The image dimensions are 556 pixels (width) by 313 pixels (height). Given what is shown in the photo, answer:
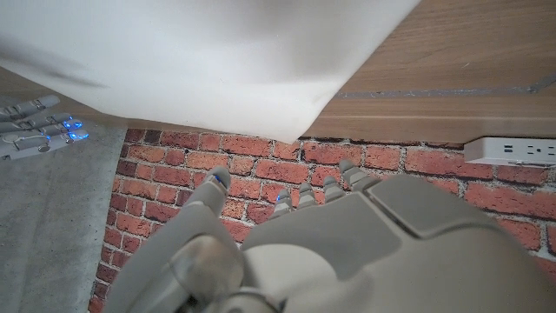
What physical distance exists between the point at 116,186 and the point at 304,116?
35.21 inches

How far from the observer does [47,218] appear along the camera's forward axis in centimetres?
73.1

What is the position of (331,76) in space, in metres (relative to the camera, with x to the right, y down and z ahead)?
(0.077, -0.104, 0.259)

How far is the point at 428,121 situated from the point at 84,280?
1.359m

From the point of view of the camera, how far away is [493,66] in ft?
0.729

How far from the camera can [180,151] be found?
77.4 centimetres

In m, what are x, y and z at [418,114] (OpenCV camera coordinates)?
(0.271, -0.081, 0.363)

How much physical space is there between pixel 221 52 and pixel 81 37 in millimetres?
190

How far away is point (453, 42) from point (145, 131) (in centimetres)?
98.2

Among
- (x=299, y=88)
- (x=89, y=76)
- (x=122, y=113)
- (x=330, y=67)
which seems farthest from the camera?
(x=122, y=113)

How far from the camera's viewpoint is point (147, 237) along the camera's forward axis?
770 mm

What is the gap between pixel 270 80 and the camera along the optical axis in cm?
28.9

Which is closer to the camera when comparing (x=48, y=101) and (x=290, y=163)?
(x=48, y=101)

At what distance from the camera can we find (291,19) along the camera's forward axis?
0.188m

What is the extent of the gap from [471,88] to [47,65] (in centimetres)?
68.1

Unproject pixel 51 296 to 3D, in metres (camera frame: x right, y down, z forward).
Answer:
(-0.869, 0.483, 0.759)

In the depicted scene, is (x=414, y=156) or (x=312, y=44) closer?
(x=312, y=44)

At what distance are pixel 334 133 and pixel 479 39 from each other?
1.174 ft

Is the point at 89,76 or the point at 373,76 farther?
the point at 89,76

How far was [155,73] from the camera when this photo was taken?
0.319 m

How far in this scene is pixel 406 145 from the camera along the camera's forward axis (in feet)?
1.735

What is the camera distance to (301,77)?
0.271m

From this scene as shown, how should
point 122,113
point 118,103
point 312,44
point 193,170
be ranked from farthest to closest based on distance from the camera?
point 193,170, point 122,113, point 118,103, point 312,44
